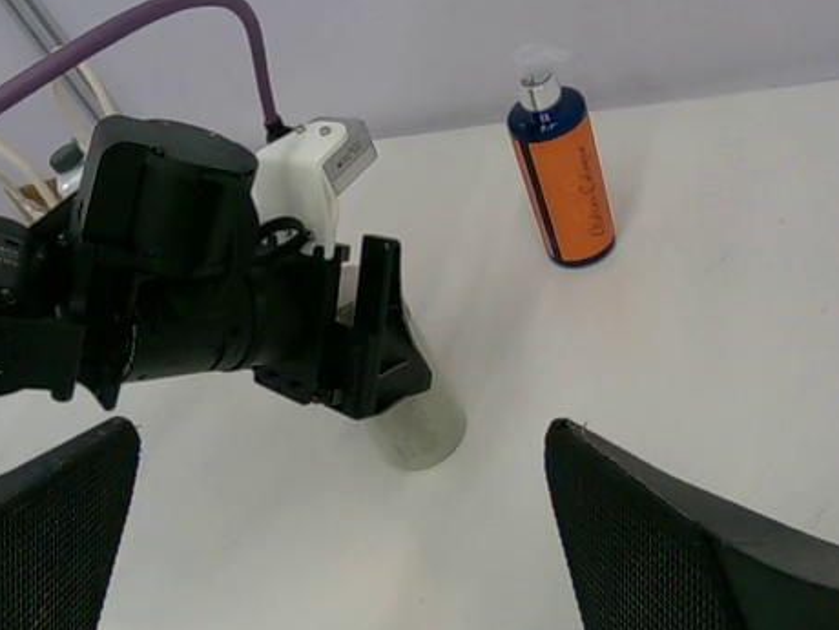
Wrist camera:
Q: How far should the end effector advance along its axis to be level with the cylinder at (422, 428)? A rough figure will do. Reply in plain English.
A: Along the gripper's pointing direction, the cylinder at (422, 428) lies ahead of the fingertips by 19 cm.
